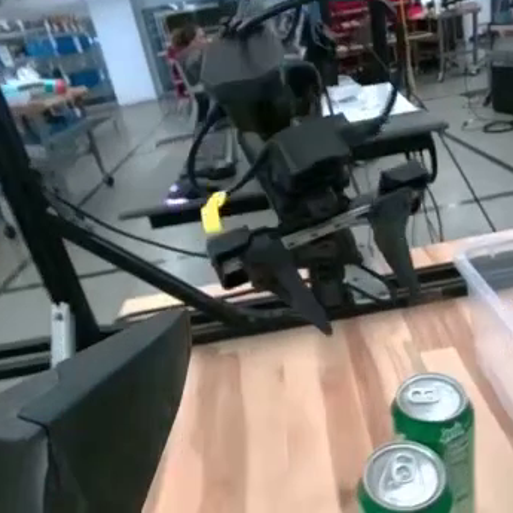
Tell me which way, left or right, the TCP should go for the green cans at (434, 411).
right
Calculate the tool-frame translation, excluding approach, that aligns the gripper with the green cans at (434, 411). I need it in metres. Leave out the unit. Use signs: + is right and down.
(0.09, 0.19)
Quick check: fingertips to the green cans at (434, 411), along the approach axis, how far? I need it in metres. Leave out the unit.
0.20
